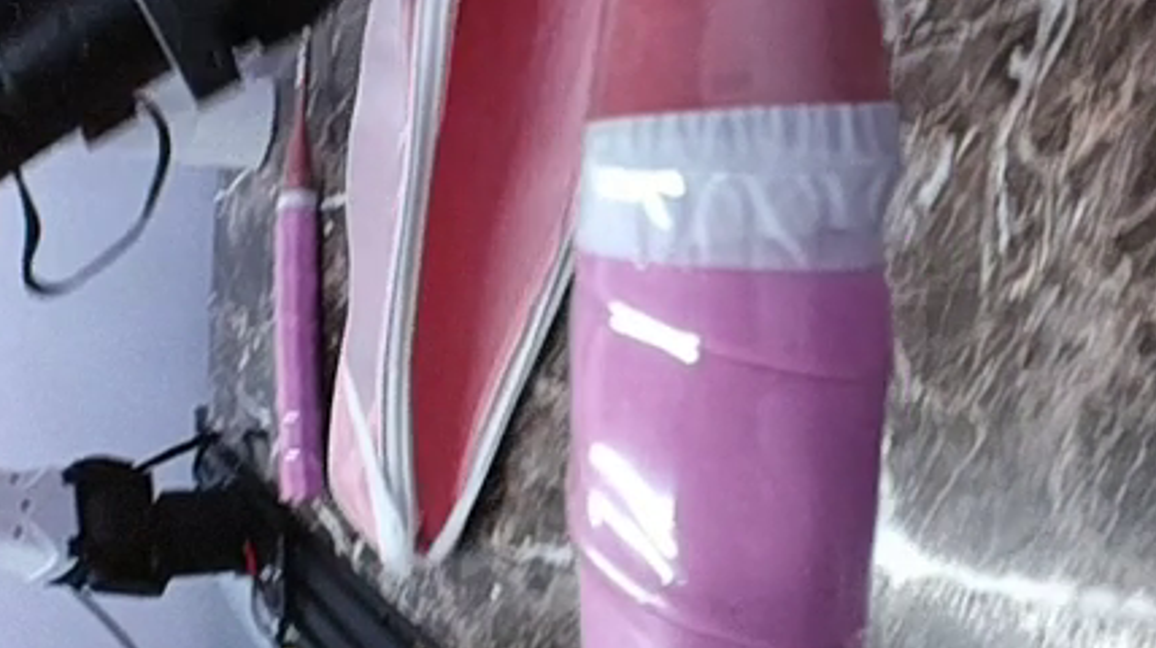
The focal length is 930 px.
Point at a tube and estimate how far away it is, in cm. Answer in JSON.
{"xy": [736, 319], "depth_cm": 5.6}
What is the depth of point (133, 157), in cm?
67.6
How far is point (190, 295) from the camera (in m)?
0.725
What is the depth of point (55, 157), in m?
0.630
